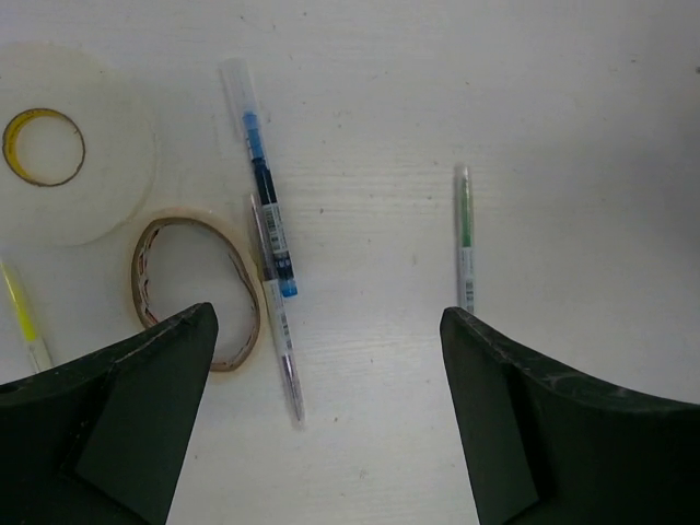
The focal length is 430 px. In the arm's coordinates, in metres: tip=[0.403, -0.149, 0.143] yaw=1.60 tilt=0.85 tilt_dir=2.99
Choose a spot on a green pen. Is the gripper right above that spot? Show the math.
Green pen: at (463, 181)
Spot straight below the gripper: (294, 284)
Error right in the image ≈ 0.111 m
Error up in the image ≈ 0.067 m
Image right, in the arm's axes = (cos(yaw), sin(yaw)) = (cos(1.60), sin(1.60)) = (-0.029, 1.000)
Image up, in the arm's axes = (-sin(yaw), cos(yaw)) = (-1.000, -0.029)
Move = error right · image right + error up · image up = 0.111 · (-0.029, 1.000) + 0.067 · (-1.000, -0.029) = (-0.070, 0.109) m
Target = tip + move = (0.403, -0.149) + (-0.070, 0.109) = (0.333, -0.040) m
Distance to move = √((-0.070)² + 0.109²) = 0.130 m
Lined up (within 0.02 m)? 0.130 ≥ 0.02, so no
